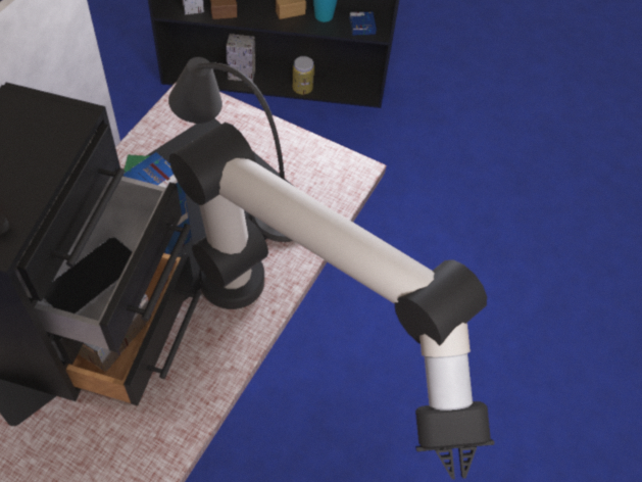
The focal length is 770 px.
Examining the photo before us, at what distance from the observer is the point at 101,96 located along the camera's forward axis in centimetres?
189.6

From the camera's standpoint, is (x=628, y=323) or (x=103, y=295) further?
(x=628, y=323)

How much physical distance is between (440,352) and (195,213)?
615mm

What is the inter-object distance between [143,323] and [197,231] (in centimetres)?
22.8

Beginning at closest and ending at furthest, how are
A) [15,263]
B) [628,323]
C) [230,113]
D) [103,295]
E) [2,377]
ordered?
[15,263] < [103,295] < [2,377] < [230,113] < [628,323]

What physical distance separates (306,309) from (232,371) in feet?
3.651

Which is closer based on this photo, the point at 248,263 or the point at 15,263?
the point at 15,263

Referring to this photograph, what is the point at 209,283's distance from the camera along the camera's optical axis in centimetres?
136.3

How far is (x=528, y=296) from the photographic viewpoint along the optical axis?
2.491 m

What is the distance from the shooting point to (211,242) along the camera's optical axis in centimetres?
126.1

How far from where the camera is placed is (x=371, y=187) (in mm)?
1550

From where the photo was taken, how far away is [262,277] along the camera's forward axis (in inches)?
54.23

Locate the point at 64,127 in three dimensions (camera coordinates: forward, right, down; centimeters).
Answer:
(106.1, -35.5, -15.8)

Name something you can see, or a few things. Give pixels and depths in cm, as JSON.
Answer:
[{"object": "phone", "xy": [89, 278], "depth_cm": 114.2}]

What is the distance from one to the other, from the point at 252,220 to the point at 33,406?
20.17 inches

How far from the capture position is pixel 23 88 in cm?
109.7

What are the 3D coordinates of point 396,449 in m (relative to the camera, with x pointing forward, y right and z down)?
(2.182, 0.213, 0.588)

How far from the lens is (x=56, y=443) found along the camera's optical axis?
1221mm
